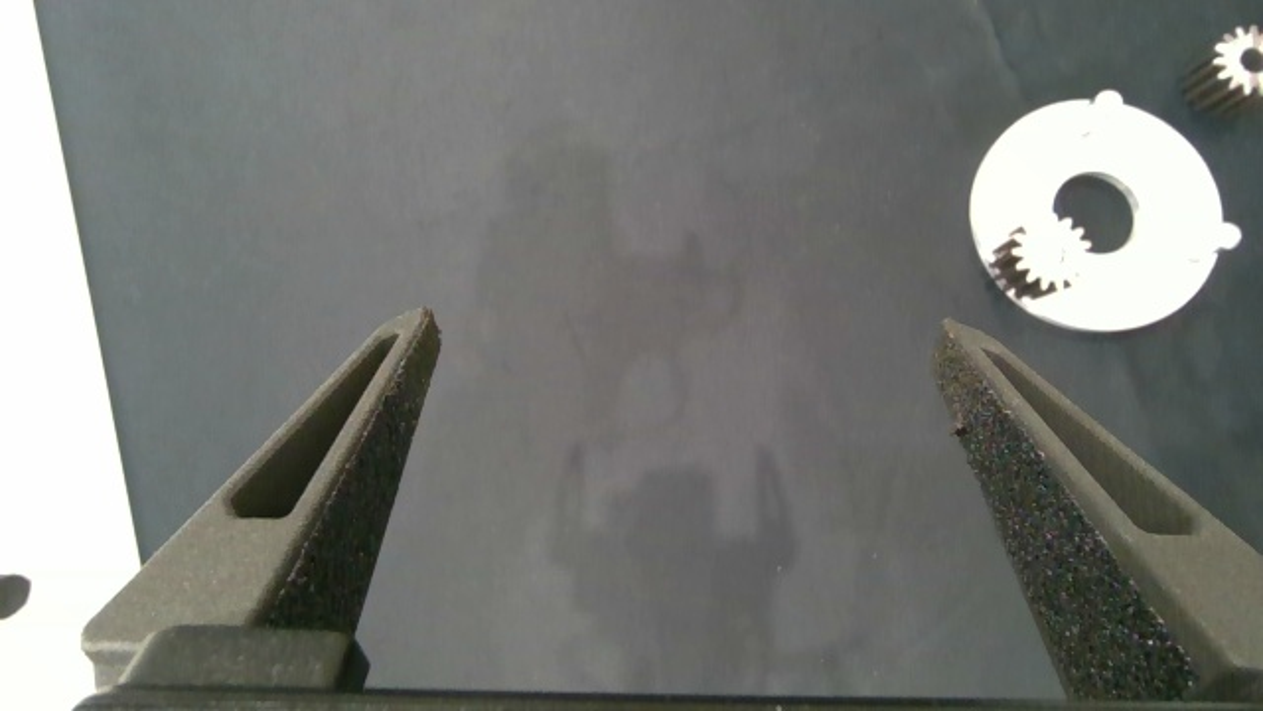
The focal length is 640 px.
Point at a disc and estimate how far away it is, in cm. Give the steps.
Position in the image: (1165, 218)
Edges: (1007, 129), (1183, 305)
Apparent size = √((1183 - 1007)² + (305 - 129)²) = 249 px
Physical size ≈ 14.2 cm
Distance from the camera = focal length × physical size / apparent size = 640 × 14.2 / 249 = 36.5 cm
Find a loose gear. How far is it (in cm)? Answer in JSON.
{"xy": [1232, 72], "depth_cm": 36.6}
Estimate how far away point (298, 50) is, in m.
0.41
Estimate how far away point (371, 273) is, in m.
0.39
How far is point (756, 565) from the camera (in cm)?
35.9
